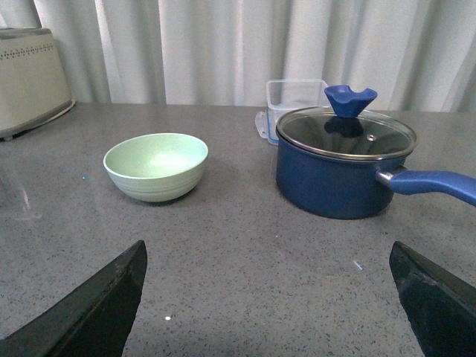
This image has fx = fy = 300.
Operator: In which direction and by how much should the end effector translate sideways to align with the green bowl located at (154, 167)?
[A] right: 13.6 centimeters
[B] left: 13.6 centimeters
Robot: [B]
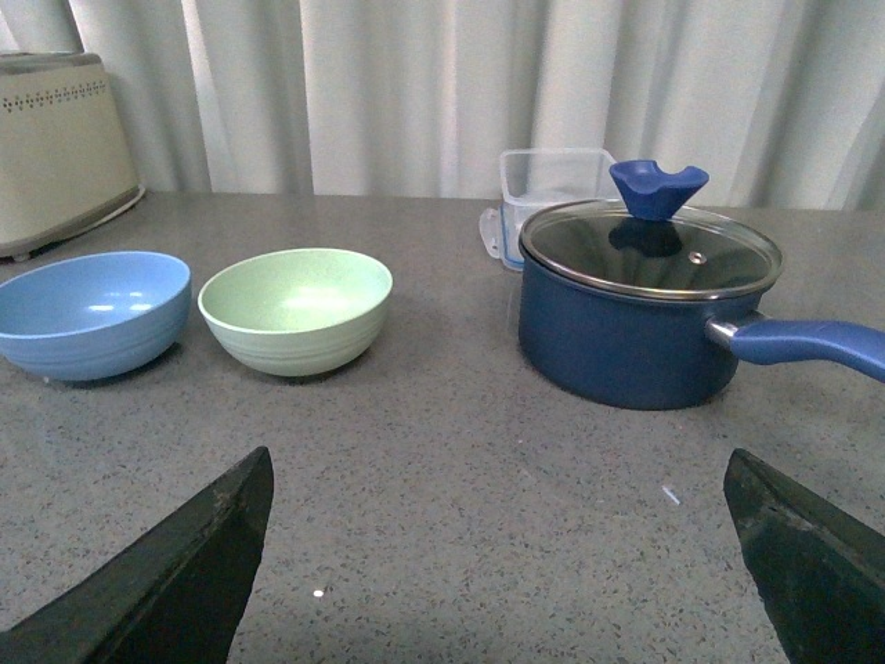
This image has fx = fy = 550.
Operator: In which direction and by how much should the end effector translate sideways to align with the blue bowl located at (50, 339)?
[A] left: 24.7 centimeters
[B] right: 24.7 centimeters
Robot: [A]
